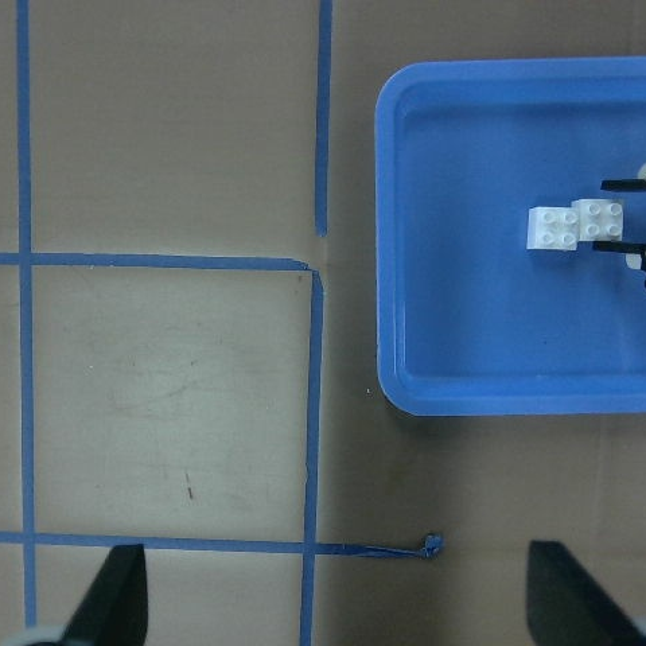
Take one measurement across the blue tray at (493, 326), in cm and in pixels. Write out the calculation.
True size ≈ 26.2 cm
Opposite edges: (546, 61), (551, 412)
Size in the image = √((551 - 546)² + (412 - 61)²) = 351 px
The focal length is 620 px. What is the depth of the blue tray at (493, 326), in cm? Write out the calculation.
Depth = focal length · true size / size in the image = 620 · 26.2 / 351 = 46.3 cm
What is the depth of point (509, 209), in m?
0.495
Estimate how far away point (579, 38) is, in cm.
48.1
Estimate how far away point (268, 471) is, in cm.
52.2
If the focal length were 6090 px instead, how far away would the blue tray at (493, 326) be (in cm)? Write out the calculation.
Depth = focal length · true size / size in the image = 6090 · 26.2 / 351 = 454.6 cm
